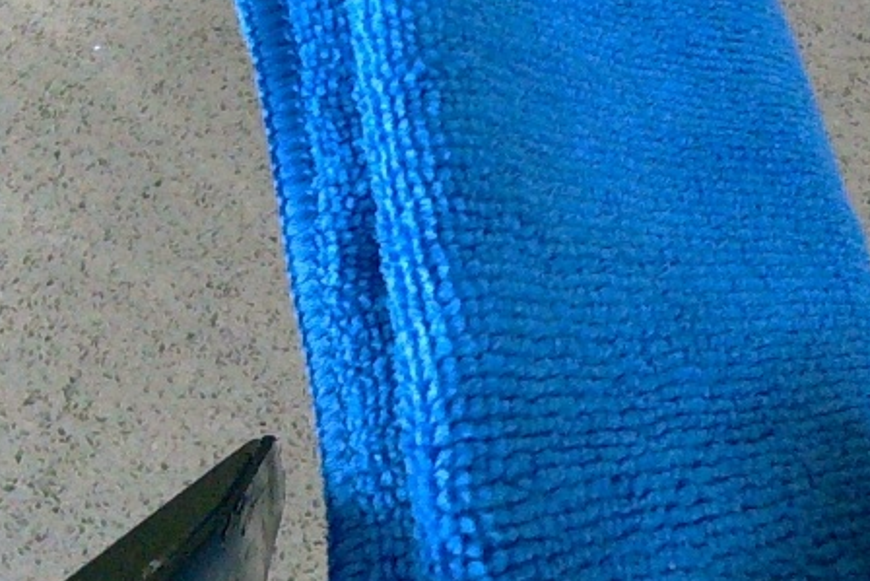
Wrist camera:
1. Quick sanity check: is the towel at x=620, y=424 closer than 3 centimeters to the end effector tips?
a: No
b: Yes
b
